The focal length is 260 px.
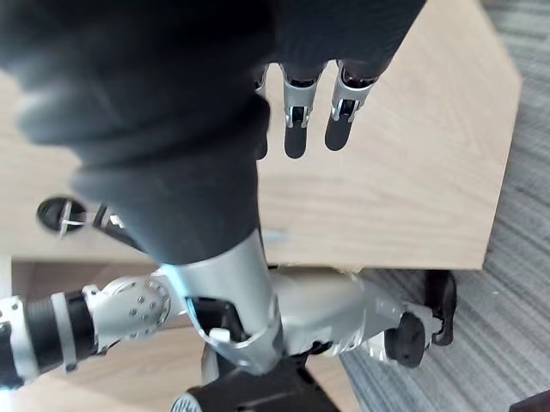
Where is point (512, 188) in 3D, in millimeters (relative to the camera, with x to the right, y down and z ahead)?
(556, -63, 587)

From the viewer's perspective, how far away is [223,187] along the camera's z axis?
0.231ft

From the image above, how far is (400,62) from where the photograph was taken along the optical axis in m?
0.385

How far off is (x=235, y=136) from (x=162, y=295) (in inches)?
10.67

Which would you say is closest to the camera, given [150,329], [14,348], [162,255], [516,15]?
[162,255]

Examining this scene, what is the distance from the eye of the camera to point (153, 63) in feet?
0.145

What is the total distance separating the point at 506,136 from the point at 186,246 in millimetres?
728

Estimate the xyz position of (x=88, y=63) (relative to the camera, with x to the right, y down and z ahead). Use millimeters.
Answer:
(-28, -24, 41)

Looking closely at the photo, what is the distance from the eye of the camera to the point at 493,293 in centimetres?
59.4

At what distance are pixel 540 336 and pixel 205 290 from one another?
743 mm

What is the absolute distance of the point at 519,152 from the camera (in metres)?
0.584

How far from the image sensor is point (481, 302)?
2.001 feet

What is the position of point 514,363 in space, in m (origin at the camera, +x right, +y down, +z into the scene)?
(0.532, 0.319, 0.550)

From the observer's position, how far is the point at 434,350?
678 millimetres

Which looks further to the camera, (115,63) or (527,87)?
(527,87)

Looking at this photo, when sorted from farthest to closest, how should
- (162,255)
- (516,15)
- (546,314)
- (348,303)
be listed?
(516,15), (546,314), (348,303), (162,255)

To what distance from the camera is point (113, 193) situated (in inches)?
2.38

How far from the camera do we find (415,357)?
568 millimetres

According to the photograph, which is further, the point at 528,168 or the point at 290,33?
the point at 528,168

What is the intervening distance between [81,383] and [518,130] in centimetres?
107.3

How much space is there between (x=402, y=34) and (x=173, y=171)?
6.4 centimetres

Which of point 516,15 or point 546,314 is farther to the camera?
point 516,15

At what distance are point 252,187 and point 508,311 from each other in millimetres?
757
